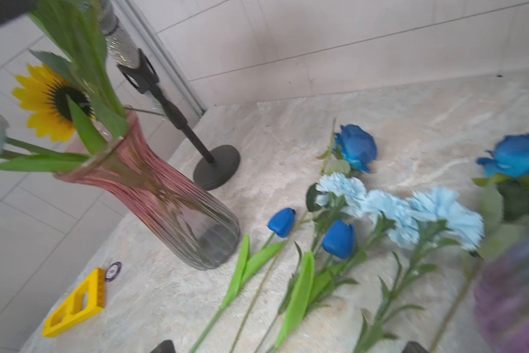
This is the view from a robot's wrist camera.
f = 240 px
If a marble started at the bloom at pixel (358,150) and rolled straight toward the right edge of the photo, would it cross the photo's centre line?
no
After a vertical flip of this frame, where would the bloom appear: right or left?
right
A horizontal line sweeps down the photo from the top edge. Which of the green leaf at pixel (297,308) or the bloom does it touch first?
the bloom
